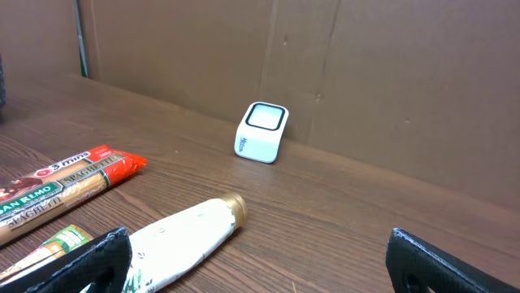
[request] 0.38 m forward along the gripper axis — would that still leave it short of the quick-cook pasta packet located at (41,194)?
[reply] No
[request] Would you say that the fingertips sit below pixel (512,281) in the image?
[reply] No.
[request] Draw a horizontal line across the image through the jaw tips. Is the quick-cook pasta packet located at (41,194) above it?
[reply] Yes.
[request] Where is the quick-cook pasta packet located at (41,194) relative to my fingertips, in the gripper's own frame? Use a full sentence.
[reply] In the gripper's own frame, the offset from the fingertips to the quick-cook pasta packet located at (41,194) is 0.266 m left, 0.116 m down and 0.191 m forward.
